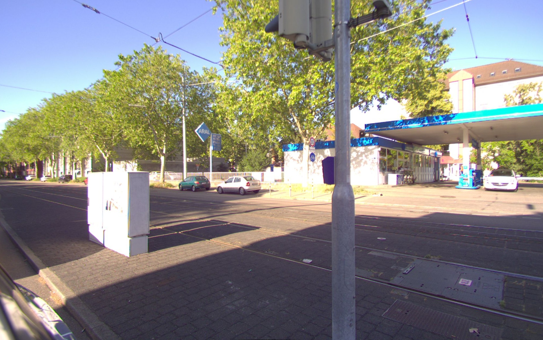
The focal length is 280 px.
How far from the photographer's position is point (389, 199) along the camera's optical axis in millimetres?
15985

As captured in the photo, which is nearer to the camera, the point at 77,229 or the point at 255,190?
the point at 77,229

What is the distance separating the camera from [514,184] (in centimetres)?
1814

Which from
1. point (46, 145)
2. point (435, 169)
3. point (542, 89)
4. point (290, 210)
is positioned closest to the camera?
point (290, 210)

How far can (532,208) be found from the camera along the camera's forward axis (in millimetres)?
11337

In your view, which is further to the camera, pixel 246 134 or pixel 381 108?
pixel 246 134

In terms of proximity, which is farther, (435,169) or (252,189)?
(435,169)

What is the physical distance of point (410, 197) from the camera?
16.6 metres

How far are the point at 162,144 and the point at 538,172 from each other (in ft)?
163

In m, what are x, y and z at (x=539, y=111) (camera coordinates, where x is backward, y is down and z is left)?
(-16.38, -3.23, -15.80)

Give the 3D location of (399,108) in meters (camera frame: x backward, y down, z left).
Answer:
(-60.94, -12.71, -28.49)

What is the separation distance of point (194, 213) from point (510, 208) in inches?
501

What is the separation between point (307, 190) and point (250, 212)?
11463mm

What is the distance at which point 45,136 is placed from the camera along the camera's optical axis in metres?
53.1

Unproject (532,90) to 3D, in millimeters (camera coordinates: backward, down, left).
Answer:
(-41652, -11297, -39135)

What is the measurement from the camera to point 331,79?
1.85m

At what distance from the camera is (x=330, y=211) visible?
10.2m

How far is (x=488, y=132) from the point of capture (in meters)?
24.2

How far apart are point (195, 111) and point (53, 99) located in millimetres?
35274

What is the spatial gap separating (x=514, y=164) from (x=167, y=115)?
163 ft

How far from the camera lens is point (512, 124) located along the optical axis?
66.1 feet

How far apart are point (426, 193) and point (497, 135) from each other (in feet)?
48.7

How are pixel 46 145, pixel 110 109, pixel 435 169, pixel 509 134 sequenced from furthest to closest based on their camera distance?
pixel 46 145 > pixel 435 169 > pixel 110 109 > pixel 509 134
